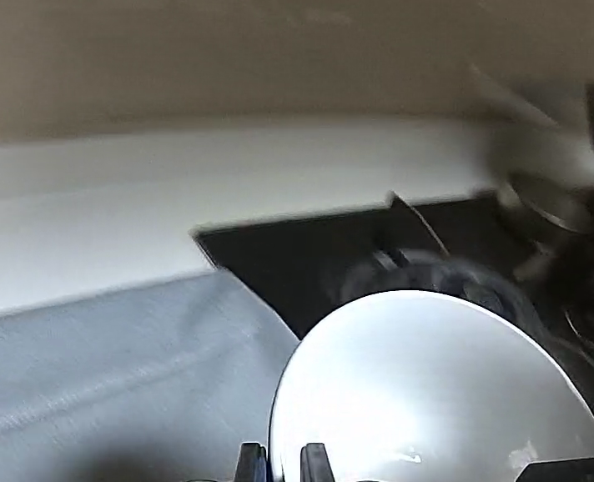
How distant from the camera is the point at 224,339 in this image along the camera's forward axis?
16.33 inches

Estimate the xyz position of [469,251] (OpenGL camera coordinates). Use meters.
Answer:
(0.177, -0.009, -0.626)

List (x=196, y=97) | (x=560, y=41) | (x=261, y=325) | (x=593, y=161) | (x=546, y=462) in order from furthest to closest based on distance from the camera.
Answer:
(x=593, y=161)
(x=560, y=41)
(x=196, y=97)
(x=261, y=325)
(x=546, y=462)

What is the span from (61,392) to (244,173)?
0.323 meters

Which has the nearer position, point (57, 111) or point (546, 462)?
point (546, 462)

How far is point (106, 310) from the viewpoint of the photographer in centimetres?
40.5

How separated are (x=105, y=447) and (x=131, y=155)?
28.3 centimetres

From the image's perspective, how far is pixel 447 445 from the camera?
0.189 m

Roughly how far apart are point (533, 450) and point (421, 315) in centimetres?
5.8

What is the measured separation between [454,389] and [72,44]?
1.304ft

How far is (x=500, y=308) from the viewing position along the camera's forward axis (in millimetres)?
484

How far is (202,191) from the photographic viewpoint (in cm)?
57.2

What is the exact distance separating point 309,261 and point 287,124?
0.544 feet

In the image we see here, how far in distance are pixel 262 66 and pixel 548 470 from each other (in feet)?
1.570

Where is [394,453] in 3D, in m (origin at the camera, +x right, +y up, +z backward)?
(0.031, -0.066, -0.185)

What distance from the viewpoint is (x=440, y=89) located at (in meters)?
0.737

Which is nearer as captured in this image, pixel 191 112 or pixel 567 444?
pixel 567 444

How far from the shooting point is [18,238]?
0.447 metres

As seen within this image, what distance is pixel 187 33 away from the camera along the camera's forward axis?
503 millimetres

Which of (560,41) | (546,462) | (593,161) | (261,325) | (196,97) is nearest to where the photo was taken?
(546,462)

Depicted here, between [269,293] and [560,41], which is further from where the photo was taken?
[560,41]

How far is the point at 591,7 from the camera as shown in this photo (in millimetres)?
807

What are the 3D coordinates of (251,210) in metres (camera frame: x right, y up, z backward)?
(-0.041, 0.028, -0.569)
